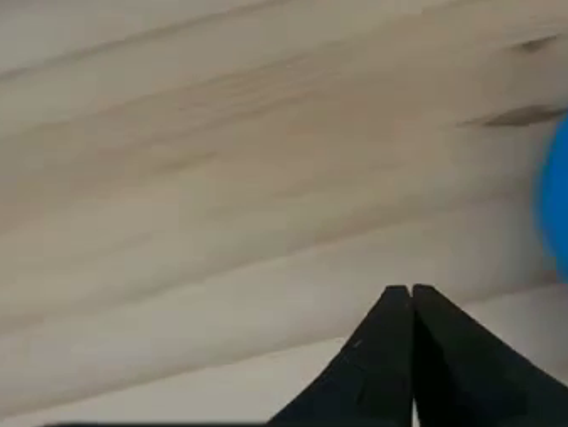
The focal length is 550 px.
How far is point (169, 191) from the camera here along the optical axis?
0.169 meters

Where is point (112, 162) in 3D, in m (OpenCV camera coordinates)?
(-0.050, -0.015, 0.170)

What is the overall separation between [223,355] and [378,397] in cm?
12.0

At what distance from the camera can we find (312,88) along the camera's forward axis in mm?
160

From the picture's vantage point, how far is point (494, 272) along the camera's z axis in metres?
0.161

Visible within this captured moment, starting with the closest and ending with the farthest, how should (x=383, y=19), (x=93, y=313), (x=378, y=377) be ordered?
1. (x=378, y=377)
2. (x=383, y=19)
3. (x=93, y=313)

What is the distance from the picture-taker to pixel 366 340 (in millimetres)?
78

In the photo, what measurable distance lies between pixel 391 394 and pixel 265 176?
110mm

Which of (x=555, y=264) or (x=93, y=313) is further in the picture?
(x=93, y=313)

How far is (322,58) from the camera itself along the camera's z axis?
0.158m

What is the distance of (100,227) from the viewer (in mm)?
173

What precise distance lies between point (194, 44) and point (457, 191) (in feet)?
0.290

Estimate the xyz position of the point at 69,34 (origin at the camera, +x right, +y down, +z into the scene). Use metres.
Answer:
(-0.061, -0.052, 0.166)

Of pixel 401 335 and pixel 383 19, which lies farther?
pixel 383 19

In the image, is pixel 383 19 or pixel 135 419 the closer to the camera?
pixel 383 19

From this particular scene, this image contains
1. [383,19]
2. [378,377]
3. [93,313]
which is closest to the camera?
[378,377]

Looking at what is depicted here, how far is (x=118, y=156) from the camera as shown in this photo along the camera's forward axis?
0.169 m

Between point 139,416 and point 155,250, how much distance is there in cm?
5.5

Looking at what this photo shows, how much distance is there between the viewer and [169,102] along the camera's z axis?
165 mm

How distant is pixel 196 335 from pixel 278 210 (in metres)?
0.047

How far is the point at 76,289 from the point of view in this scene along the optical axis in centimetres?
17.7

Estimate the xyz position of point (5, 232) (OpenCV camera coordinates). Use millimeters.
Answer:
(-83, 6, 177)

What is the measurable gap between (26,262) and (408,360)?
0.469 feet
